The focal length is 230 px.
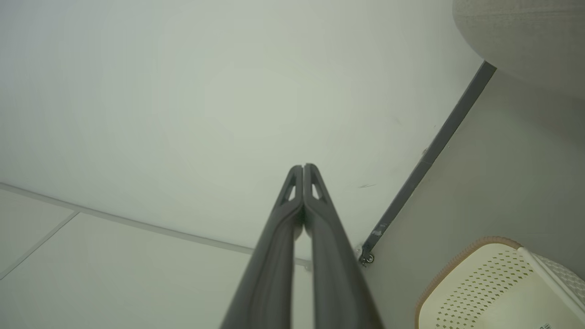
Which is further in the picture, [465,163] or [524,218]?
[465,163]

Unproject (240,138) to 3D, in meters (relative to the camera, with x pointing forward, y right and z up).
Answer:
(0.788, -0.183, 0.150)

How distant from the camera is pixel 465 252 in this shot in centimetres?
44.4

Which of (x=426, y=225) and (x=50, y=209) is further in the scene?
(x=50, y=209)

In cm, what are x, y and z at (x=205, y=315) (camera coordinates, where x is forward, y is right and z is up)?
(82.6, -32.4, -49.7)

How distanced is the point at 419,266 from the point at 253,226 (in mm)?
676

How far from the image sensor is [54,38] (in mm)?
604

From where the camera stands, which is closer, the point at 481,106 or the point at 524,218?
the point at 524,218

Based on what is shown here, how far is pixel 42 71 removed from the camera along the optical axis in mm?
653

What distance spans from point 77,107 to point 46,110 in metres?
0.123

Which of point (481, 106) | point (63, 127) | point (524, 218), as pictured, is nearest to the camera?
point (524, 218)

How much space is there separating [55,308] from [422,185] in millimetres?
1316

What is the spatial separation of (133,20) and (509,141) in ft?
3.409

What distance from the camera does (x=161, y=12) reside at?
1.896ft

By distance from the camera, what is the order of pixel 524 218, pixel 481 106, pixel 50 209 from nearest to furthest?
1. pixel 524 218
2. pixel 481 106
3. pixel 50 209

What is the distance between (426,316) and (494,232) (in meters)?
0.270

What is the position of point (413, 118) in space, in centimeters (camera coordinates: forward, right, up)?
(72.8, 39.2, 20.3)

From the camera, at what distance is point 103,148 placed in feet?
2.674

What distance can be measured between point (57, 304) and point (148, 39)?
2.880 ft

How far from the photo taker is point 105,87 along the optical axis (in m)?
0.689

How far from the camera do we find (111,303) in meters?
0.751

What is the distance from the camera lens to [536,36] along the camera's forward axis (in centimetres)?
26.0

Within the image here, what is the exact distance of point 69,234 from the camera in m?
0.885
